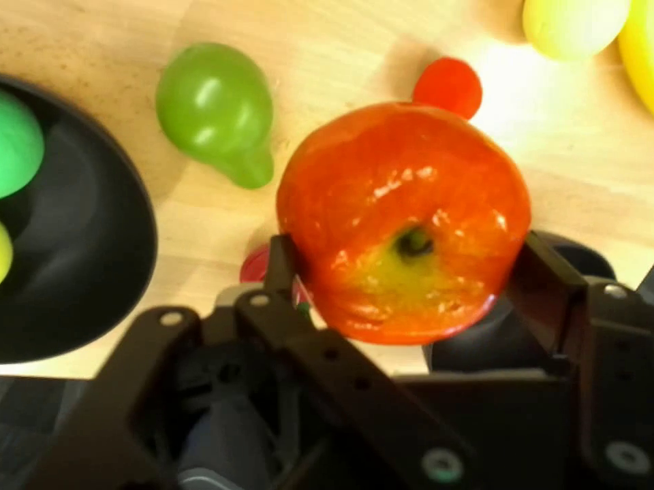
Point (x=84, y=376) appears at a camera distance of 15.3in.
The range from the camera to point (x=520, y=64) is 13.5in.
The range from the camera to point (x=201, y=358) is 4.4in.
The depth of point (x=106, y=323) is 11.9in.
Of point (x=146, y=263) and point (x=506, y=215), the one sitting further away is point (x=146, y=263).
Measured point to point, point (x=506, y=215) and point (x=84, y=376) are 14.2in apart.
